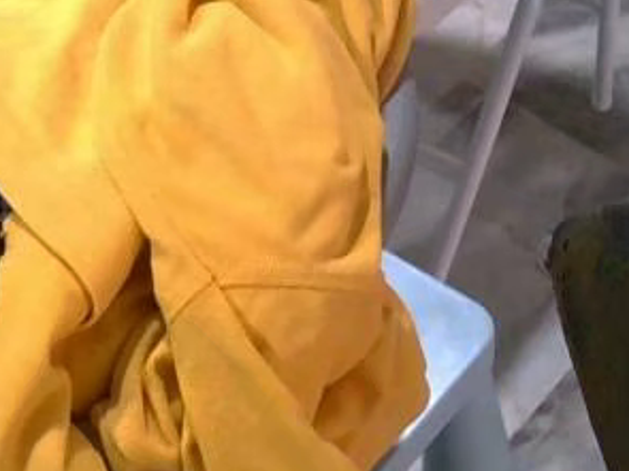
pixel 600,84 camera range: 1121 mm
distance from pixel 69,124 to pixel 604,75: 934 mm
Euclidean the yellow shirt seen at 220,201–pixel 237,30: 65 mm
